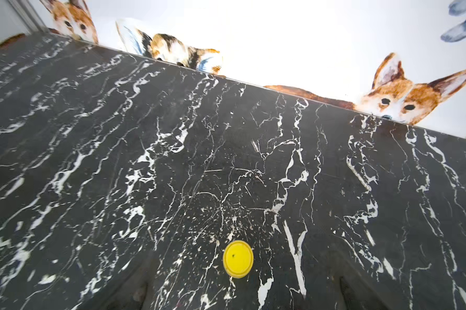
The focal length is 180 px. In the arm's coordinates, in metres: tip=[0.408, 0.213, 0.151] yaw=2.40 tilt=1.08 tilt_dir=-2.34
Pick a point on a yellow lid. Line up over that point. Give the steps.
Yellow lid: at (238, 255)
Where the gripper would land: (238, 274)
Error right in the image: about -0.001 m
Error up in the image: about 0.016 m
Image right, in the arm's axes = (cos(yaw), sin(yaw)) = (cos(2.40), sin(2.40)) = (-0.737, 0.675)
Image up, in the arm's axes = (-sin(yaw), cos(yaw)) = (-0.675, -0.737)
Move = error right * image right + error up * image up = -0.001 * (-0.737, 0.675) + 0.016 * (-0.675, -0.737) = (-0.010, -0.012) m
Target = tip + move = (0.408, 0.213) + (-0.010, -0.012) = (0.398, 0.201) m
Length of the move = sqrt((-0.010)^2 + (-0.012)^2) = 0.016 m
Lined up already (within 0.02 m)? 0.016 < 0.02, so yes
